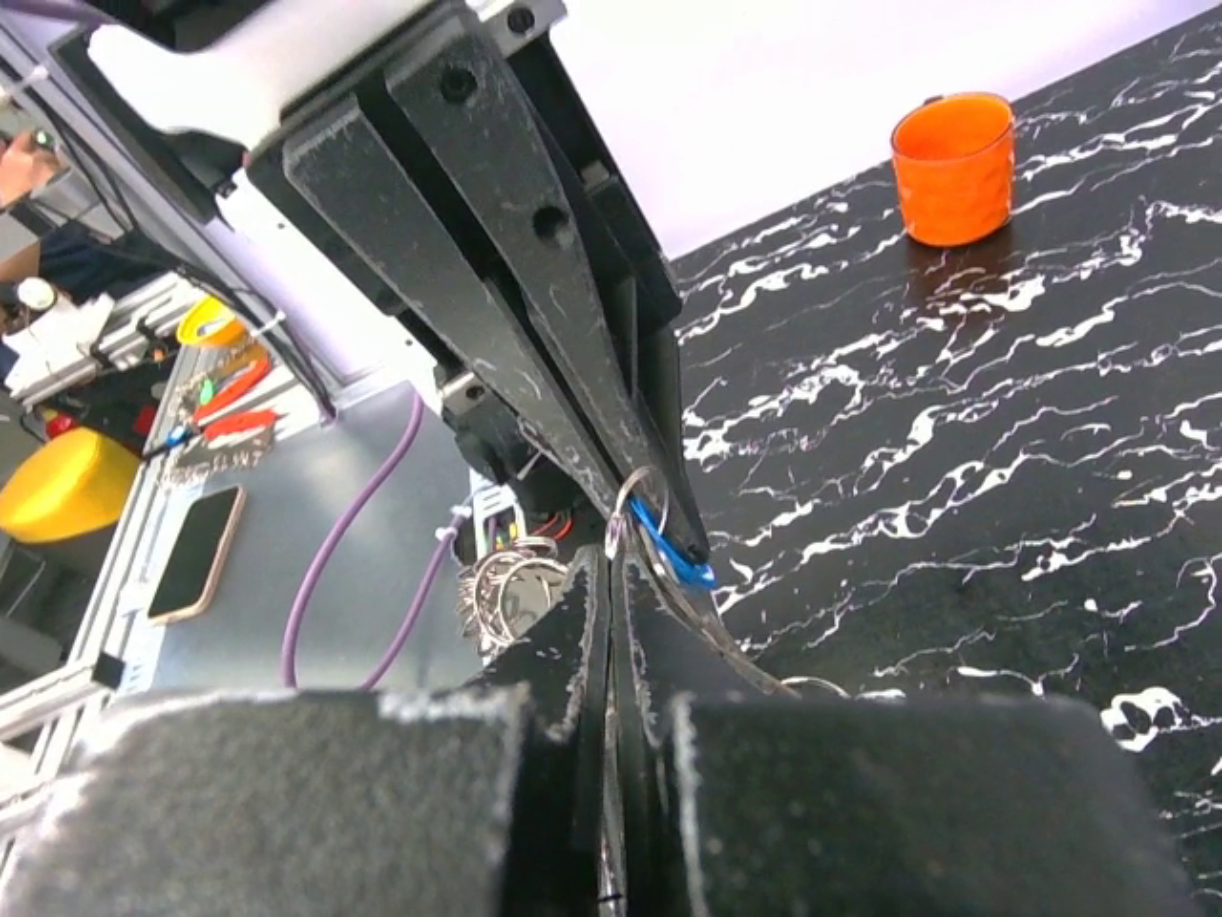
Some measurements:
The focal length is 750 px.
To grasp the orange cup @ <951, 148>, what opening width is needed?
about 3.4 inches
For this image, determine the depth of the orange cup @ <951, 148>.
about 23.6 inches
